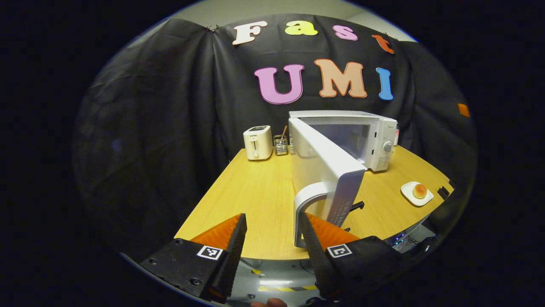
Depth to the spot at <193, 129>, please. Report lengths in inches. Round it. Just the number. 25
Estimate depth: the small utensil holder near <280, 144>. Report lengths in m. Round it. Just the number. 0.71
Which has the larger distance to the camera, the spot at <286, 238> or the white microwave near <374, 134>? white microwave near <374, 134>
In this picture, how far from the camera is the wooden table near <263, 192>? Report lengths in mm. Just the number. 428
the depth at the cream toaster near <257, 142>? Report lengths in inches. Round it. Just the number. 25
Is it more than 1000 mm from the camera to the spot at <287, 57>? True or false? false
